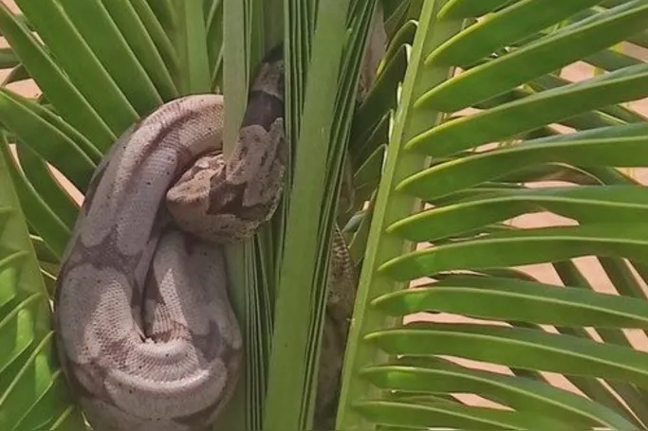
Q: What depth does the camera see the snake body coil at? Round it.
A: It's roughly 0.96 meters from the lens.
